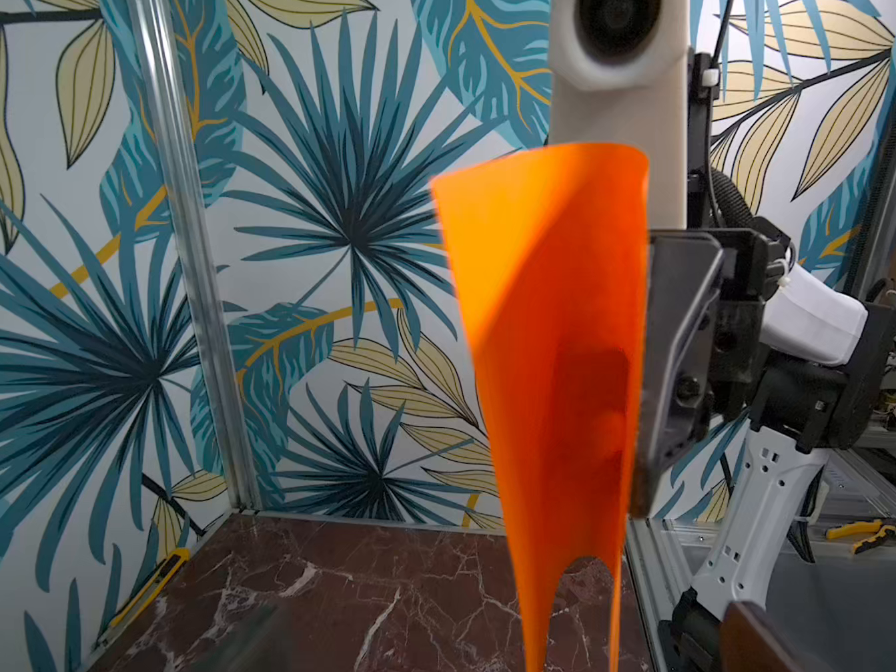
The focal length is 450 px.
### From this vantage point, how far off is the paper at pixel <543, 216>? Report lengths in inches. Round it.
3 inches.

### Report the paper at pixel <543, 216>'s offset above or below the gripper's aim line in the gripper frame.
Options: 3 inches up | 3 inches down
3 inches up

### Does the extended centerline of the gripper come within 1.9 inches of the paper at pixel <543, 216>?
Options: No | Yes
No

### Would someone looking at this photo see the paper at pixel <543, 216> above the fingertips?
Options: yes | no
yes

